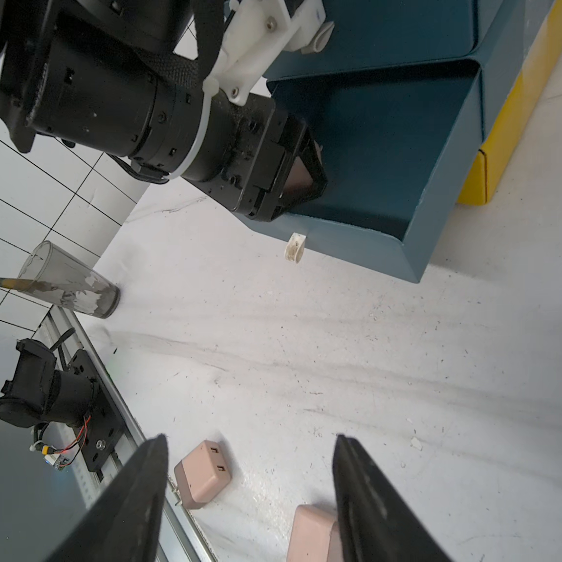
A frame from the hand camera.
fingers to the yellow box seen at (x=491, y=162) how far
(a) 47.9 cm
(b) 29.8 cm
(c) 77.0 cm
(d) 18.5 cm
b
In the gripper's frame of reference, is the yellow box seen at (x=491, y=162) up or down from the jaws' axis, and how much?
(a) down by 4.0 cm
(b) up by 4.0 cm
b
